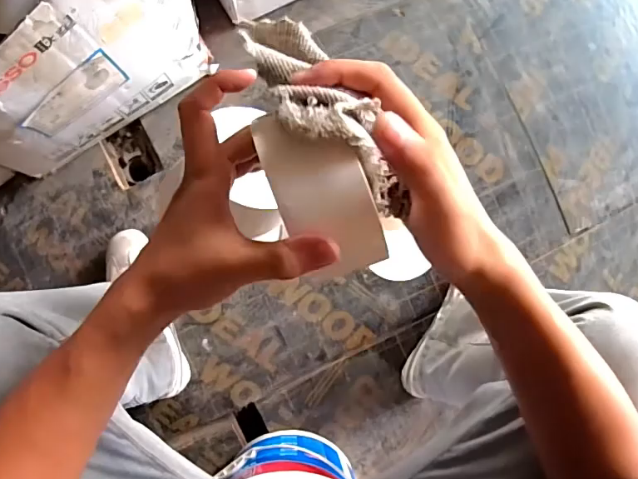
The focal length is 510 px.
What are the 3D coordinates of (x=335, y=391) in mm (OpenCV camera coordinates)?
(30, 246, 808)

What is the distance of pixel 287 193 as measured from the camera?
0.27 meters

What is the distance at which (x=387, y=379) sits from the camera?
32.31 inches

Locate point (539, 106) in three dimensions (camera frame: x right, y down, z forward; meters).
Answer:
(0.395, -0.244, 0.833)

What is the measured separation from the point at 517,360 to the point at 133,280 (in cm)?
24.8

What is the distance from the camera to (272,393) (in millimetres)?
807

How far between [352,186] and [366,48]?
2.084ft

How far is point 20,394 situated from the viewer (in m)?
0.28

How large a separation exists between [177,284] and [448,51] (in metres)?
0.72

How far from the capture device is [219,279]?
0.27m

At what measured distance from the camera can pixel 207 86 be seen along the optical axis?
0.30m

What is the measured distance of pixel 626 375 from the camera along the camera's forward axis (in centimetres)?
34.1

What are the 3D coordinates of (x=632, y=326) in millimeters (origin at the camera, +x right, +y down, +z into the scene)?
(260, 62, 359)

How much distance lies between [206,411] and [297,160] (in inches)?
25.60

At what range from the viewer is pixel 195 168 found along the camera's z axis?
0.29 m

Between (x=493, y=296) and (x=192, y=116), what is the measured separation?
0.684 feet

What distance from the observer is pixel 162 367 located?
667 millimetres
